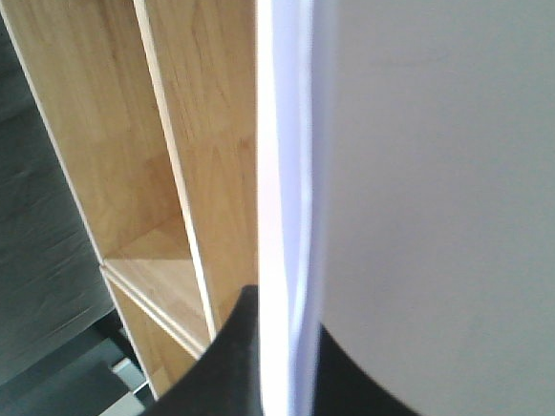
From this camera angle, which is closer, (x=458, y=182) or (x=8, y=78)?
(x=458, y=182)

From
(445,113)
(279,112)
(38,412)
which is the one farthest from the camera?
(38,412)

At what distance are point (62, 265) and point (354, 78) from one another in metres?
1.101

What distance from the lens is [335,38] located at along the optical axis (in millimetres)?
259

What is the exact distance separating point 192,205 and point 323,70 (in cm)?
22.8

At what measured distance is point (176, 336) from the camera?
0.638m

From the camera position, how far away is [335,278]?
357 millimetres

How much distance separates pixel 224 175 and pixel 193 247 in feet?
0.271

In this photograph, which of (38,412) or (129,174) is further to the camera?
(38,412)

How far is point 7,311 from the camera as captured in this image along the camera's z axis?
3.743 feet

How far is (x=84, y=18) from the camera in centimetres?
57.0

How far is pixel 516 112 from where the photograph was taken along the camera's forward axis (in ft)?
0.875

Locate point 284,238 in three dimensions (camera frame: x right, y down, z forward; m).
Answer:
(0.002, 0.007, 0.116)

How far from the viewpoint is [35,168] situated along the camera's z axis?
3.441ft

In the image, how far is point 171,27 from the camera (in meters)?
0.360

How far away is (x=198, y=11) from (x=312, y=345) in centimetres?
34.4

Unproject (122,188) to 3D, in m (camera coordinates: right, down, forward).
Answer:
(-0.228, -0.029, 0.694)

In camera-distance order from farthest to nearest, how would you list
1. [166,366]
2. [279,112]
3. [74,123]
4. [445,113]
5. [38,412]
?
[38,412] → [166,366] → [74,123] → [445,113] → [279,112]

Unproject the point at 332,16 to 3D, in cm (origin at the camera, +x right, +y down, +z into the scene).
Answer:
(3.0, -10.4, 25.8)

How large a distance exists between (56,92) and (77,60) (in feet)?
0.154

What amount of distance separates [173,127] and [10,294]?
95.5 cm

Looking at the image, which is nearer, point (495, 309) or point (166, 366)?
point (495, 309)

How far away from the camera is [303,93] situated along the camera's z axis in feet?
0.628
